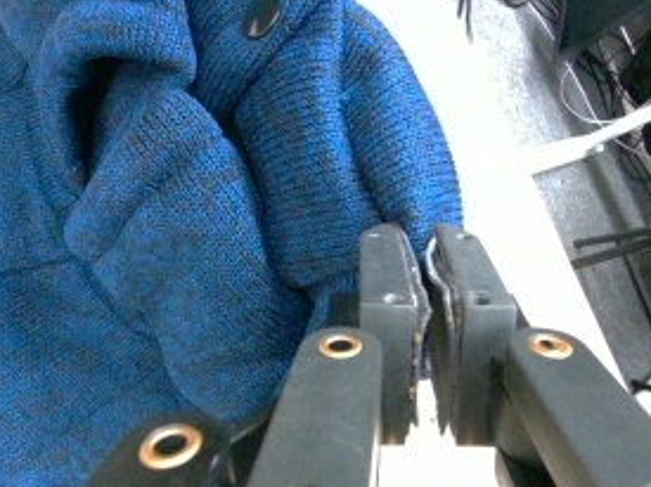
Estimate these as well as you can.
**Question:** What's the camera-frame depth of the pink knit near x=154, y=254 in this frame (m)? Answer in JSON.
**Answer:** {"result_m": null}

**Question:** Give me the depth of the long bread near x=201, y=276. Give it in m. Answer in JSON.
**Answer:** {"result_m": null}

